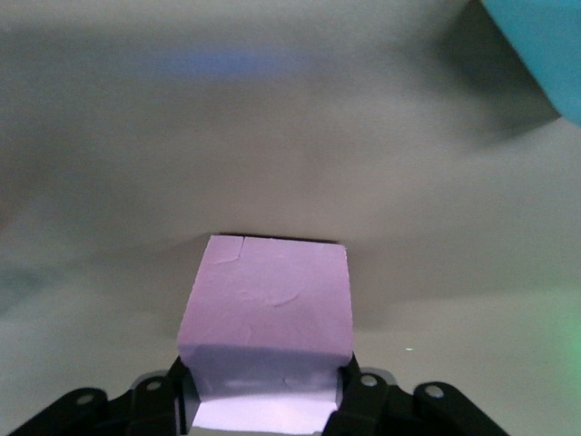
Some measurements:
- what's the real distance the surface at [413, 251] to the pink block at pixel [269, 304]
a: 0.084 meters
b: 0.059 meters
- a: 0.084 meters
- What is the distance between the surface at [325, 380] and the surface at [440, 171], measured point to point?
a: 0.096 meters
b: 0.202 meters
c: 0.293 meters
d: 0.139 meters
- a: 0.096 meters
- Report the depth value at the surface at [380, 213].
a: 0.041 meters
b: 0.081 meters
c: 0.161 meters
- c: 0.161 meters
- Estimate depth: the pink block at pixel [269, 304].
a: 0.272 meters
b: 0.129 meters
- b: 0.129 meters
